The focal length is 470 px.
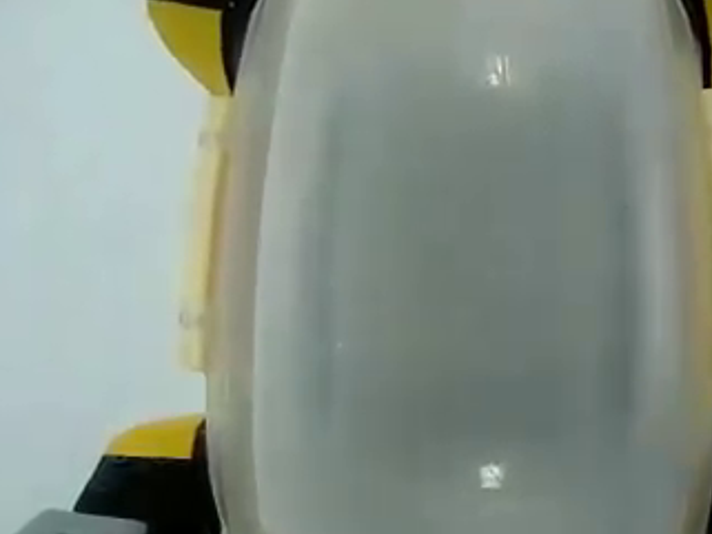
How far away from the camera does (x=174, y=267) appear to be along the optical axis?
19.0cm

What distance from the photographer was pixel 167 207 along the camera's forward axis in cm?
19.5

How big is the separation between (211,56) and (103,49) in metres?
0.174

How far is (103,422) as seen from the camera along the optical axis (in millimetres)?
199

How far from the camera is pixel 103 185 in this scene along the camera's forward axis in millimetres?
210

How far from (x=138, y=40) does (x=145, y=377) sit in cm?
16.8

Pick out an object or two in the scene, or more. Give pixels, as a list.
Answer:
- white table (25,244)
- clear plastic container (466,267)

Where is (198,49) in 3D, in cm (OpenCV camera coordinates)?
(-4.5, -5.4, 11.0)

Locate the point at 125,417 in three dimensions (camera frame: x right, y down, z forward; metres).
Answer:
(-0.112, 0.072, 0.194)

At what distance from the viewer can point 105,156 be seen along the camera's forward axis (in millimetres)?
212

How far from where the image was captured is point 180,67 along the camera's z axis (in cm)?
20.2

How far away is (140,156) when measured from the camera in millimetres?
203

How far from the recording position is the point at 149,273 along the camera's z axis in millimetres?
194
